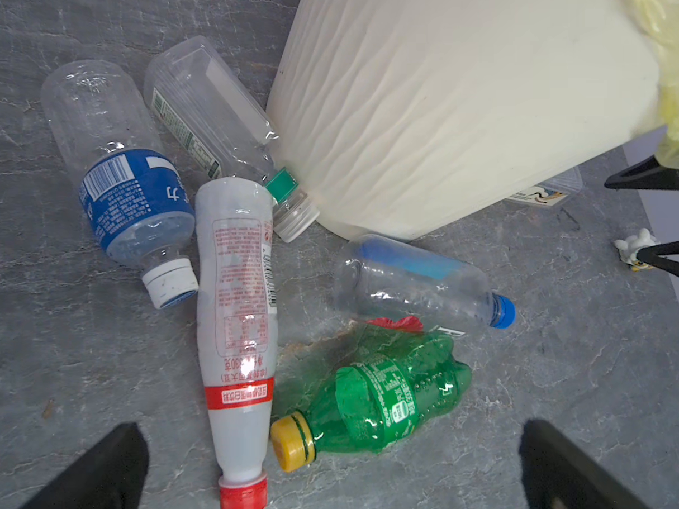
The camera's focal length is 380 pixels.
Going sideways, which direction moves the gripper toward the red-capped white bottle at pixel (234, 203): right or left?
[A] right
[B] left
B
Based on this photo, does the blue cap at pixel (506, 310) appear right of the end effector?
[A] No
[B] Yes
B
Given that the green-labelled bottle at pixel (405, 384) won't move, must the blue-labelled bottle at pixel (133, 198) go left or right to reach it?
[A] right
[B] left
A
State whether the yellow cap at pixel (290, 431) appears to the right or left of the fingertips in the image.
[A] right
[B] left
B
In the direction the gripper is pointing, would moving 7 centimetres leave the fingertips short of the blue-labelled bottle at pixel (133, 198)?
[A] Yes
[B] No
A
